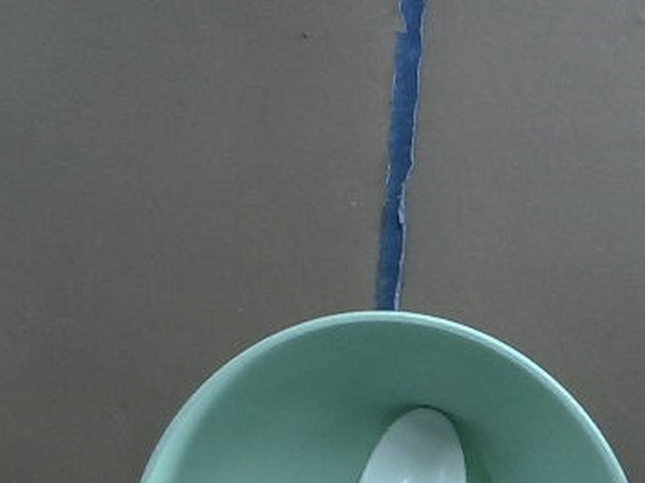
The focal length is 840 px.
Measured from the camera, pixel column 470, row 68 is 11.6 inches away.
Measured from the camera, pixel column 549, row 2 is 11.6 inches away.
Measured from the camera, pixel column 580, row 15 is 11.5 inches away.
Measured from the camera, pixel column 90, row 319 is 12.0 inches away.
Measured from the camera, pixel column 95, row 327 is 11.9 inches away.
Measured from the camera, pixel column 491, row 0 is 11.7 inches away.
